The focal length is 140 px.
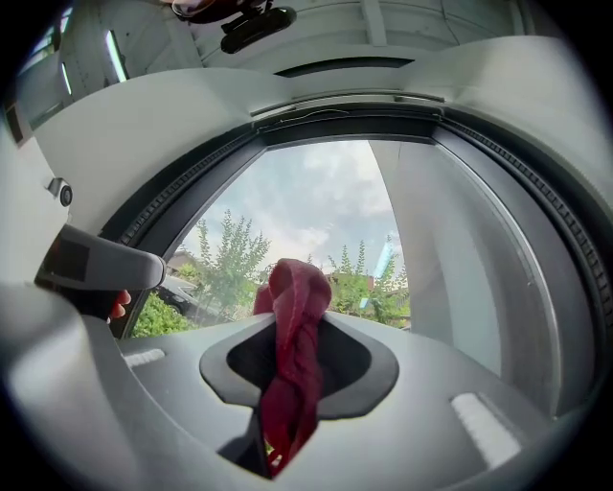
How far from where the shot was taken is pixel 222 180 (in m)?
0.353

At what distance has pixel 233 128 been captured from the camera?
0.397 m

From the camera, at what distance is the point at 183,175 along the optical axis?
0.246 m

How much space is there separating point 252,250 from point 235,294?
1.120 m

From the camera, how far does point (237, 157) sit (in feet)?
1.284

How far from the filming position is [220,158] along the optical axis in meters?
0.335

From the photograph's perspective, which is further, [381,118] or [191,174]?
[381,118]

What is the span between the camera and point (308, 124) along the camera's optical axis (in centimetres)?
41.7

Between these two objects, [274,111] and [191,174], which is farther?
[274,111]

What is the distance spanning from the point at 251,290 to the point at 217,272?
0.847 metres

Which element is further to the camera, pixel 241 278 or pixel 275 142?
pixel 241 278

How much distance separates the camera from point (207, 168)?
0.301m

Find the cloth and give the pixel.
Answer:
[292,345]

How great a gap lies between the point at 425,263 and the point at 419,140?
560 mm

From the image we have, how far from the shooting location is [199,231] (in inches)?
89.16

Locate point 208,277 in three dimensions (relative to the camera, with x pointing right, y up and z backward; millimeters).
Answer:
(-2016, -720, -2616)

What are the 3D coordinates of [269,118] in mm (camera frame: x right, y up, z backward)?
(-138, 471, -441)

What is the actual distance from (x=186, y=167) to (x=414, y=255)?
1.078 m
